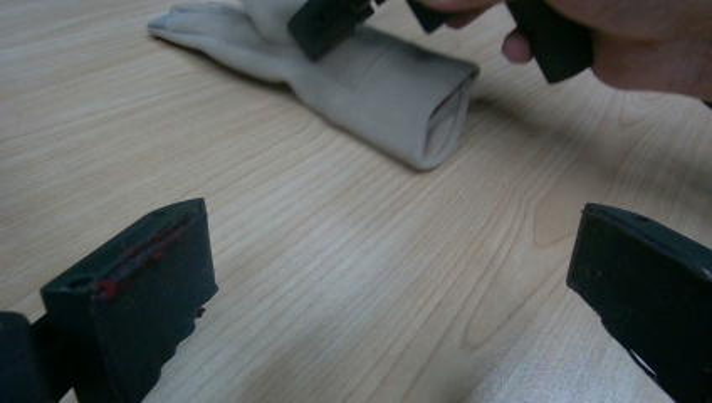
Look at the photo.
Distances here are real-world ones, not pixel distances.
Euclidean distance point (178, 146) to point (665, 47): 22 centimeters
point-to-point distance point (363, 128)–point (605, 32): 11 centimeters
depth reading for point (326, 79): 21 centimeters
spatial distance point (326, 79) to point (390, 81): 4 centimeters
further back: point (605, 32) or point (178, 146): point (178, 146)
